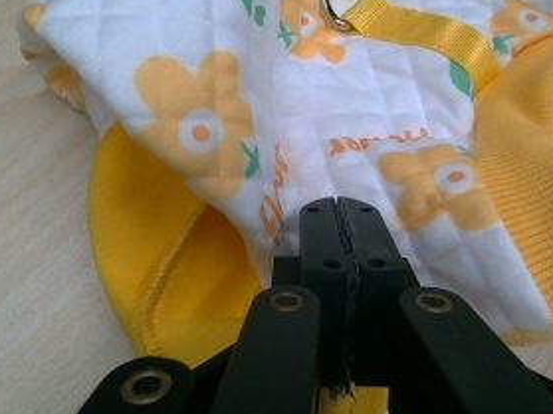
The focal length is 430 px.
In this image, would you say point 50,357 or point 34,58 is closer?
point 50,357

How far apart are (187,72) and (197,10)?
0.050 ft

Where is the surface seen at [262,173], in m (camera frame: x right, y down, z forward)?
(-0.003, -0.007, 0.090)

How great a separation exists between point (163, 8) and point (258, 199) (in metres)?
0.043

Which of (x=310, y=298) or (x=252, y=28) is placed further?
(x=252, y=28)

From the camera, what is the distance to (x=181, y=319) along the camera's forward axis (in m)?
0.093

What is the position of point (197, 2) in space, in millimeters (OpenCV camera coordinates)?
(-16, -42, 91)

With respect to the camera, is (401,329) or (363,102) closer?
(401,329)

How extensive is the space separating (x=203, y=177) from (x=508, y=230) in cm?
6.6

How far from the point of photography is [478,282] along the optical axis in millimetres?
86

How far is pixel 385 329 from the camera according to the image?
0.077 meters

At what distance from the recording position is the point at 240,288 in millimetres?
98

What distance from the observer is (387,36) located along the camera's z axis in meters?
0.142

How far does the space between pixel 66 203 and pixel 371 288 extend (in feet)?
0.288

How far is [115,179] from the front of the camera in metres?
0.100

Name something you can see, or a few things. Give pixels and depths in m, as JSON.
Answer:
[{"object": "yellow webbing strap", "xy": [425, 30], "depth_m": 0.140}]

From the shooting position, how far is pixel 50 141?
0.418 feet

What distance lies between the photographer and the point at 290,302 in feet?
0.235
